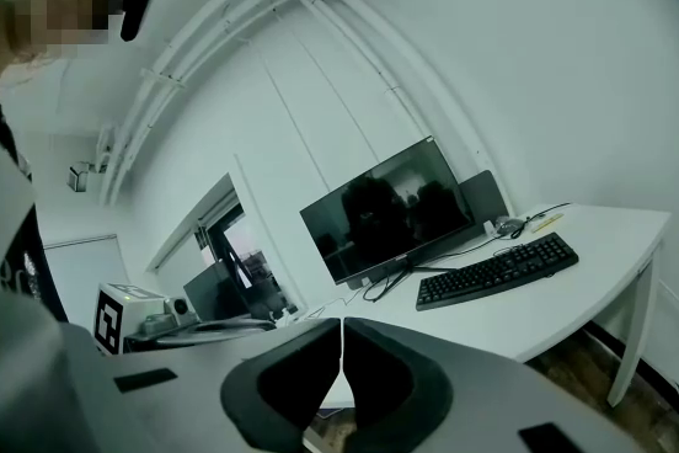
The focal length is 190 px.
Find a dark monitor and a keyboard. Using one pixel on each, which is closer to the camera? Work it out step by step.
Dark monitor: at (406, 202), depth ≈ 67.8 cm
Keyboard: at (464, 281), depth ≈ 45.5 cm
Depths: 45.5 < 67.8
Closer to the camera: keyboard
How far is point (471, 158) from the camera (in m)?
0.725
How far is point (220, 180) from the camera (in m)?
1.208
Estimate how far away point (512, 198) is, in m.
0.708
